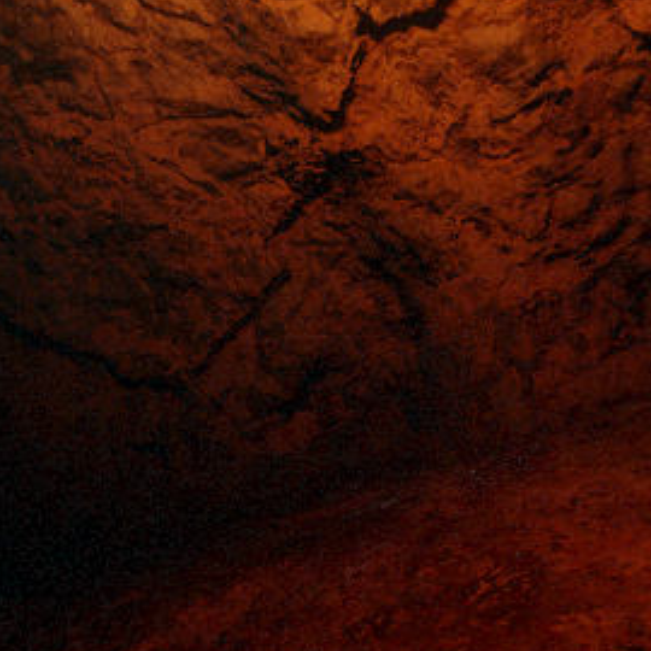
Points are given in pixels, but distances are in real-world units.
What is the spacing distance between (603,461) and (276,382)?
2.04 m

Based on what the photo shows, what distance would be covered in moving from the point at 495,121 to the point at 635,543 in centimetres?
225

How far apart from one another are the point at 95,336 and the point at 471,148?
103 inches

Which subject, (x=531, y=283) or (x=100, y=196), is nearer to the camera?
(x=531, y=283)

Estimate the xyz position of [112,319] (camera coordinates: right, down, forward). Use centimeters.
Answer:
(-137, -3, 495)

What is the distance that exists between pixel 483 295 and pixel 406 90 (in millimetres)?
1143

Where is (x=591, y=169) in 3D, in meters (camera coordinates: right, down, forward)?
(1.36, -0.79, 3.97)

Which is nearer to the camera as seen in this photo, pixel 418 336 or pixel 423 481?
pixel 423 481

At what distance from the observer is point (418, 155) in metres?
4.10

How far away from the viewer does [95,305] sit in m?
4.97

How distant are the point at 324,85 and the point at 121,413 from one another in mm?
2304

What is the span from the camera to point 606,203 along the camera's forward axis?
404 centimetres

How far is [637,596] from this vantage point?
86.2 inches

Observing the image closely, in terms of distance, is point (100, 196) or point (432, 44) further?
point (100, 196)

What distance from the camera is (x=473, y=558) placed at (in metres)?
2.72

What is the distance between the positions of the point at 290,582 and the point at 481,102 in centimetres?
249

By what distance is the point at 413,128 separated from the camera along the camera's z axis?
408 centimetres

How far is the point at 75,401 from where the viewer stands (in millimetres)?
4824

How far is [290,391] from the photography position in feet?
15.0

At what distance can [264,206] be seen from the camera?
4.70 m

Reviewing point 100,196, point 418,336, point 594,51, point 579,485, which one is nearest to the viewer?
point 579,485

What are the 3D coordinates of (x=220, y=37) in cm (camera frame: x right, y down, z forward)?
(-58, -160, 436)

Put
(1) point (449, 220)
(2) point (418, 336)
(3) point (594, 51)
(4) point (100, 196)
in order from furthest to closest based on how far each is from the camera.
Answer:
(4) point (100, 196), (2) point (418, 336), (1) point (449, 220), (3) point (594, 51)
